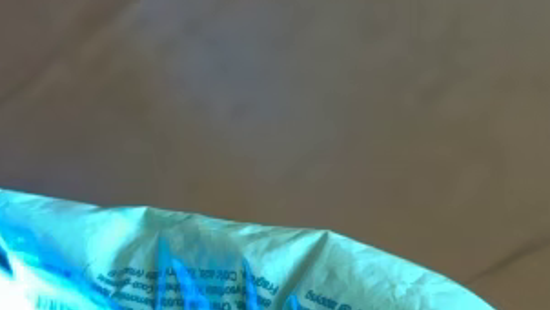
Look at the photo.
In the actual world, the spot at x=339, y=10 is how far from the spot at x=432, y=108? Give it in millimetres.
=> The distance from the spot at x=339, y=10 to the spot at x=432, y=108 is 43 mm.
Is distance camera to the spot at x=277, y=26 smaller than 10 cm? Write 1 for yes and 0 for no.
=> 0
